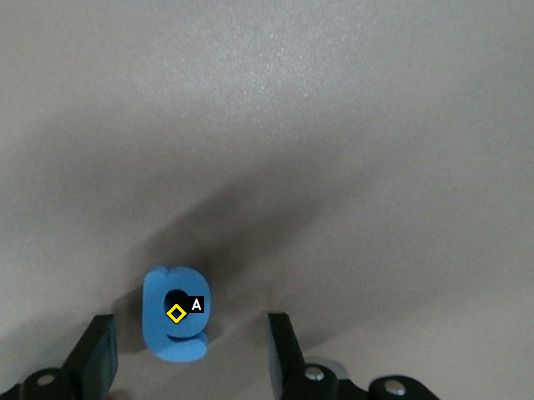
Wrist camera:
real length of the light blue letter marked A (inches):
1.3
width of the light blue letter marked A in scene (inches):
0.9
